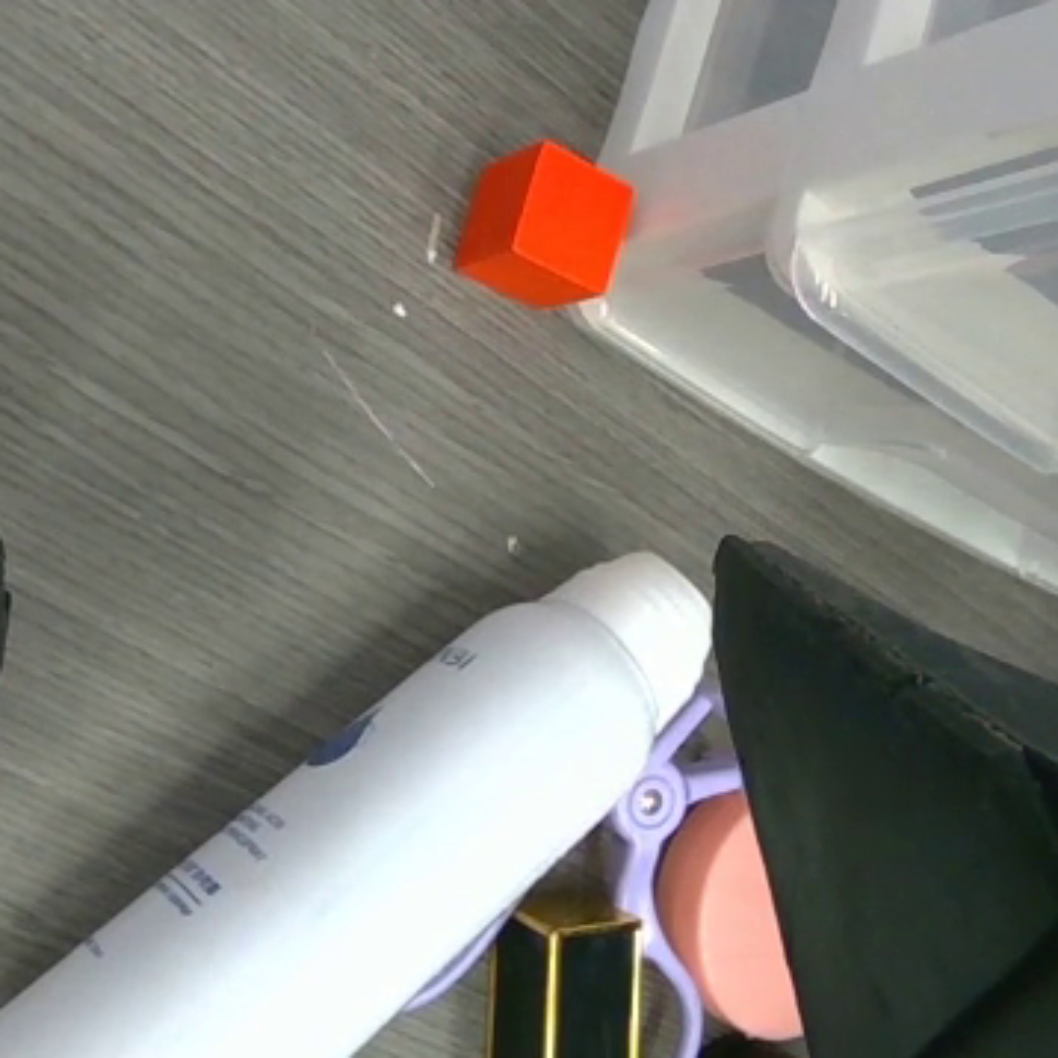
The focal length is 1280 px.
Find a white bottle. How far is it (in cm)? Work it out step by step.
Pixel: (234, 985)
Edges: (294, 773), (450, 963)
Apparent size = sqrt((450 - 294)**2 + (963 - 773)**2) = 246 px
Physical size ~ 4.2 cm
Distance from the camera = focal length * physical size / apparent size = 1280 * 4.2 / 246 = 21.9 cm
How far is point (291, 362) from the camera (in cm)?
25.2
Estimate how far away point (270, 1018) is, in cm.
20.1
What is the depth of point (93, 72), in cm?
23.8
